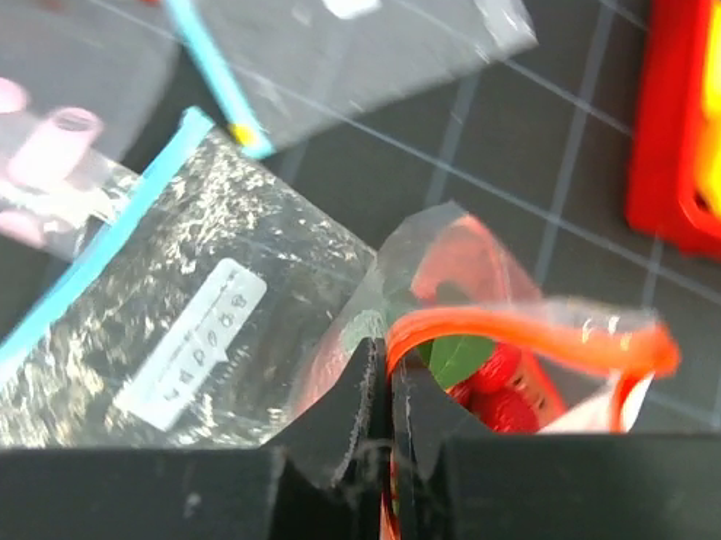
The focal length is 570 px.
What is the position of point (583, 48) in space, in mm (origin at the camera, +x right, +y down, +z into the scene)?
(193, -191, 486)

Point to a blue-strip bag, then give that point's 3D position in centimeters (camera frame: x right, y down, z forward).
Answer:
(108, 303), at (-14.9, 2.0, 34.8)

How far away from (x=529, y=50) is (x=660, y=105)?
119mm

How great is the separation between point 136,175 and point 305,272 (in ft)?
0.390

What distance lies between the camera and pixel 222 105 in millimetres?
381

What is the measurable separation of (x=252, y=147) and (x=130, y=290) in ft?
0.385

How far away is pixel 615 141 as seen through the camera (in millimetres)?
483

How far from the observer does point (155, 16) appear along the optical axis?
0.374m

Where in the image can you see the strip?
(466,320)

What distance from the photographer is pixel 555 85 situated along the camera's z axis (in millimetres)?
471

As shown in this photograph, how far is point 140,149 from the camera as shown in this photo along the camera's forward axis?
360 millimetres

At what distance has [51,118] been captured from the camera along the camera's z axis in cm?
34.2

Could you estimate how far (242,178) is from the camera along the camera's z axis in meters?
0.380

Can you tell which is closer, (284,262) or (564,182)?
(284,262)

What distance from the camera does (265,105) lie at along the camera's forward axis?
39.1cm

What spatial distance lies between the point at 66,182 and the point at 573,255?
36.1 cm

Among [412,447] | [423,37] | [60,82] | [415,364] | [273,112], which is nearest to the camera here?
[412,447]

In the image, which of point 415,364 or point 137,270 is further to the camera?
point 137,270

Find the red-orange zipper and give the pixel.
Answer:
[544, 338]

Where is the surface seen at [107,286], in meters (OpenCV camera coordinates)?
(-0.150, 0.010, 0.349)
